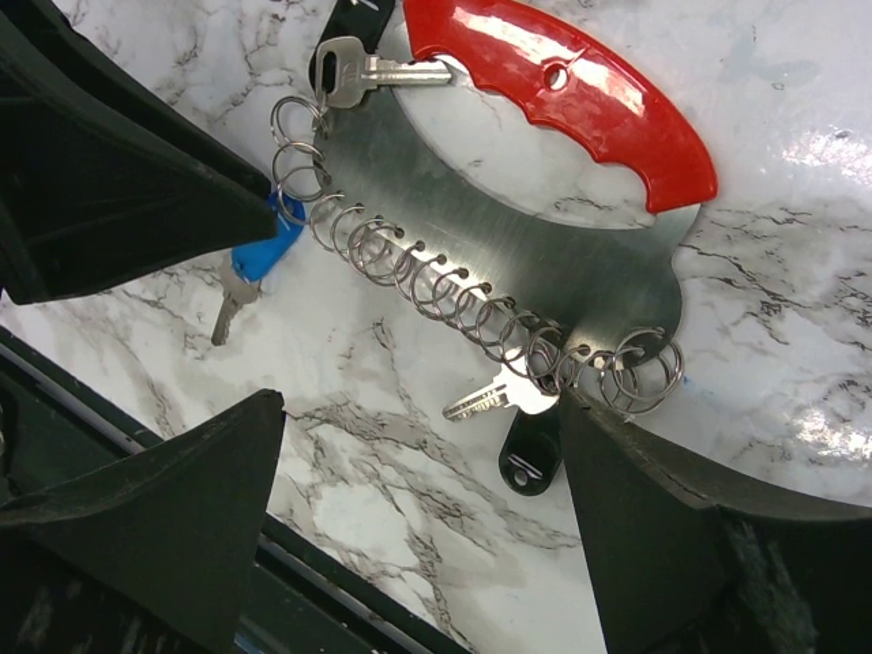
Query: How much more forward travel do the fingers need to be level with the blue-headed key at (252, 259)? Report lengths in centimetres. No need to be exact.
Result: Roughly 10cm.
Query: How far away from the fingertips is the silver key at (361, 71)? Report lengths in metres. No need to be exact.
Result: 0.12m from the fingertips.
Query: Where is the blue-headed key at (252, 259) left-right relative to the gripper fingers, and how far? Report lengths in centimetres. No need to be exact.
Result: About 8cm to the left, I think.
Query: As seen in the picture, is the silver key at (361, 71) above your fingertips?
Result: Yes.
